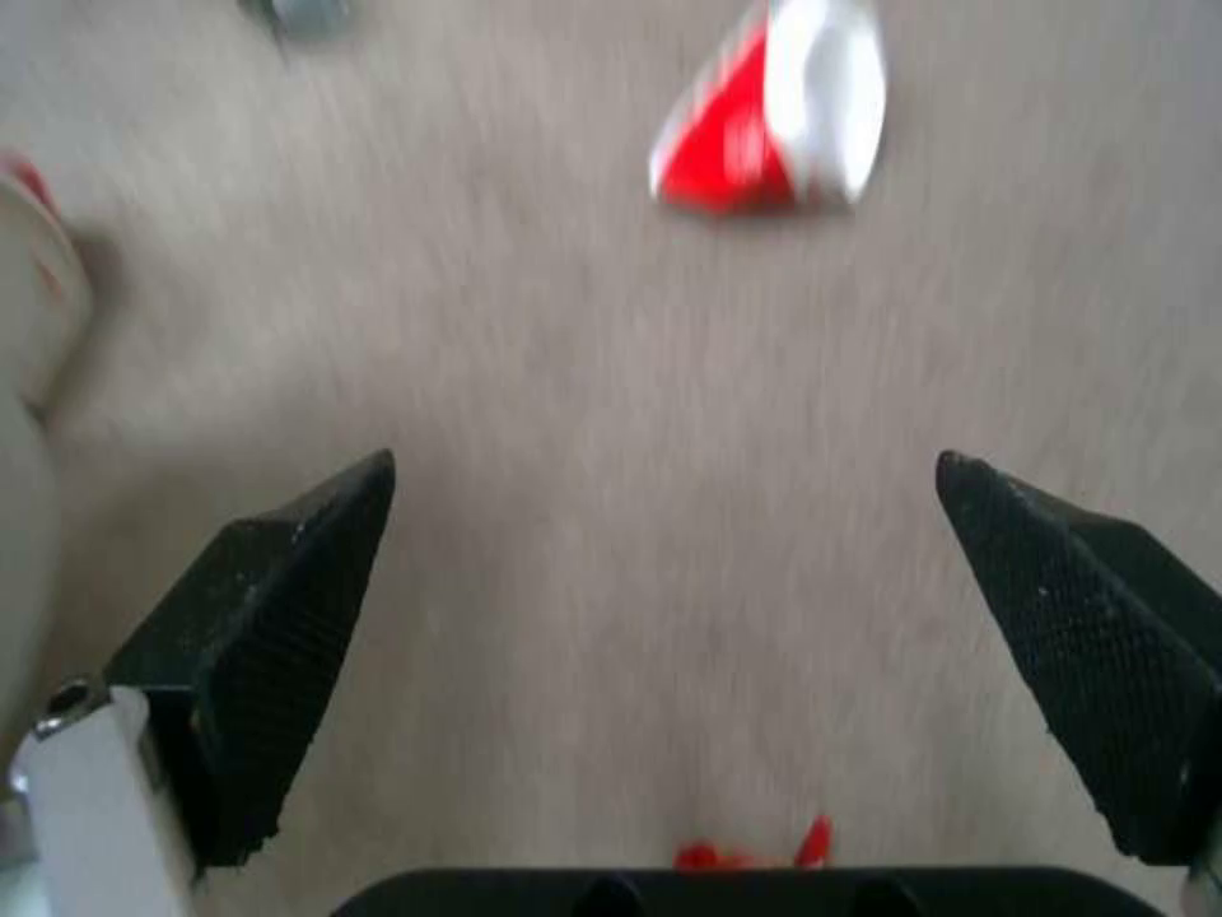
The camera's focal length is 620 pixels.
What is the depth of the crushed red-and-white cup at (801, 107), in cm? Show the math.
Real size ~ 10.0 cm
Opposite edges: (675, 107), (885, 107)
Size in pixels = 885 - 675 = 210 px
Depth = focal length * real size / size in pixels = 620 * 10.0 / 210 = 29.5 cm
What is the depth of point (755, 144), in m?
0.284
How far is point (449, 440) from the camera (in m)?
0.249
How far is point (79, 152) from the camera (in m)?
0.336
